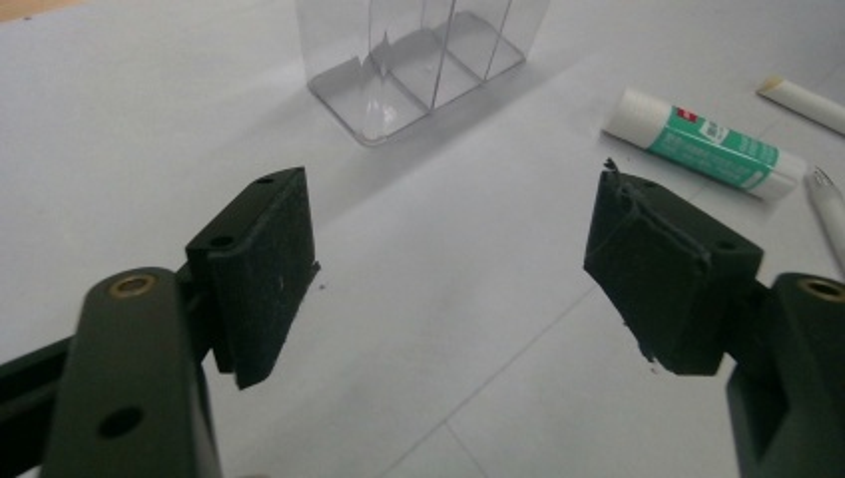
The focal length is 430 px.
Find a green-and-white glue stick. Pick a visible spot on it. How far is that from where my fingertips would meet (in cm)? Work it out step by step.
Where the fingertips would meet: at (441, 220), depth ≈ 10.8 cm
Green-and-white glue stick: at (712, 140), depth ≈ 21.9 cm
Ahead = object depth − fingertip depth = 21.9 − 10.8 = 11.1 cm
Right of the fingertips ≈ 14.3 cm
Down from the fingertips ≈ -4.6 cm
Distance = √(ahead² + right² + down²) = √(11.1² + 14.3² + (-4.6)²) = 18.7 cm
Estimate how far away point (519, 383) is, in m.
0.172
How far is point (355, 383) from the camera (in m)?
0.165
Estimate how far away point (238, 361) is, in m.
0.083
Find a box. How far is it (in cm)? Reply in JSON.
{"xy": [429, 60], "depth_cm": 20.5}
